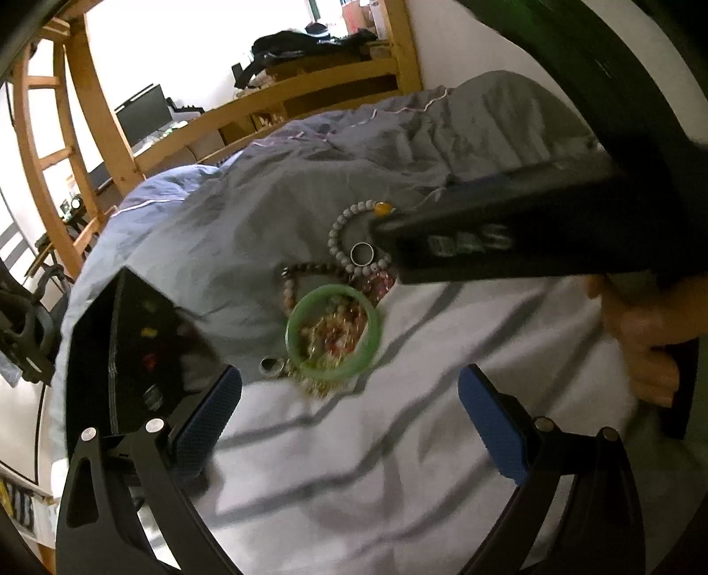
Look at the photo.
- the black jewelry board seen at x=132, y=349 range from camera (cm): 14.7
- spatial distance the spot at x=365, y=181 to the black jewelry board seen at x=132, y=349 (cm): 23.3
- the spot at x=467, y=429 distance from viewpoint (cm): 11.3
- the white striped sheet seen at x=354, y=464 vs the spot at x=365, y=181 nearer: white striped sheet seen at x=354, y=464
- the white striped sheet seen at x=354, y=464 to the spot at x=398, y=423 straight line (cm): 3.5
